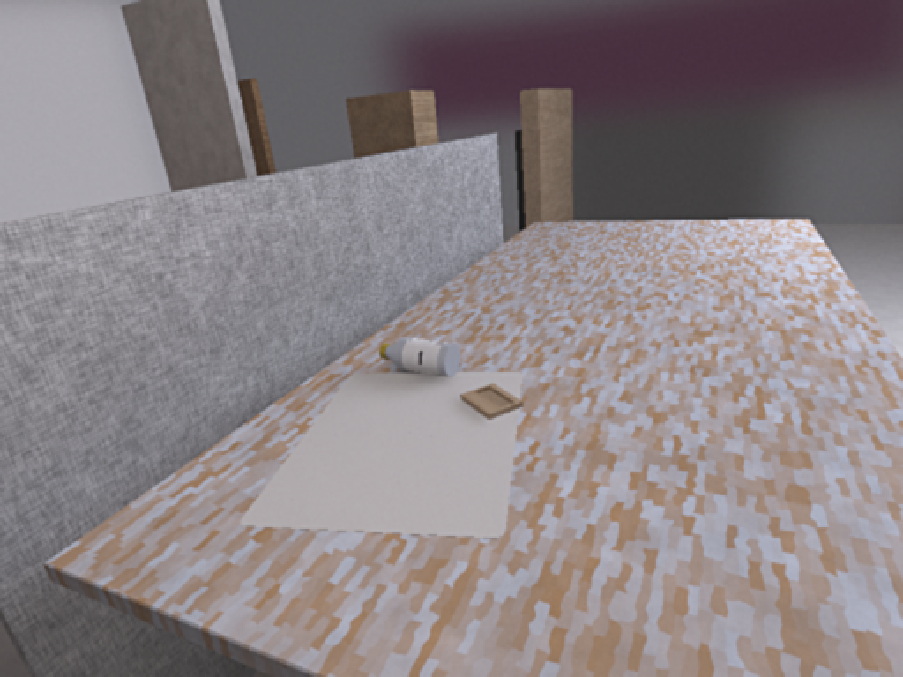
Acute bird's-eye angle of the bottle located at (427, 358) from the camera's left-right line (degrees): 28°
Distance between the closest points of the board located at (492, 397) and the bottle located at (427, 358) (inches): 2.8 in
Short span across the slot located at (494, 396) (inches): 1.1 in
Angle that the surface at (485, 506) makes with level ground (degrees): 0°
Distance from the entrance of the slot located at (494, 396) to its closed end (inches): 0.3 in
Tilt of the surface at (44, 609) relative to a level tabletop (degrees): 90°
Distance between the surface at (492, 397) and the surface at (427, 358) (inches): 5.7 in
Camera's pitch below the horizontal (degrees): 22°
